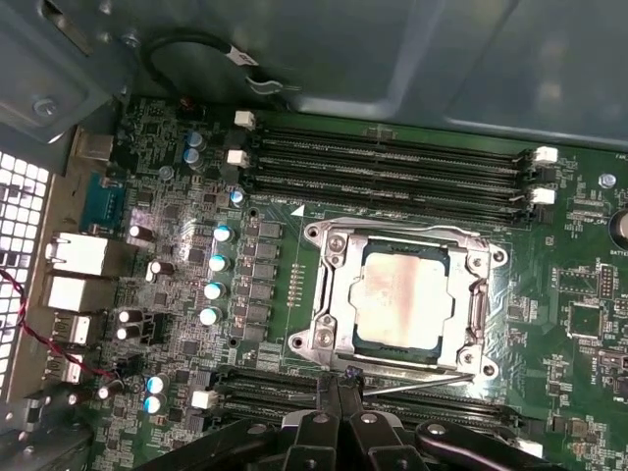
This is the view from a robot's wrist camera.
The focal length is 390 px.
Is the green circuit board seen at (559,254) more distant from the camera than 27 cm? Answer yes or no.
Answer: no
Compute the depth of the point at (458,187) in camera coordinates. (in centimeters) Number only.
Answer: 19.8
Which has the larger distance to the camera, the point at (159,148) or the point at (321,416)?
Answer: point at (159,148)
How far off is the point at (458,187) from the point at (410,372), in centimeters? Number only.
Answer: 9.6
Is the point at (151,195) more than 14 cm from where the picture was taken? Answer yes or no.
Answer: yes
From the camera, how far is the point at (518,401), in centimeters? Number only.
Answer: 18.8
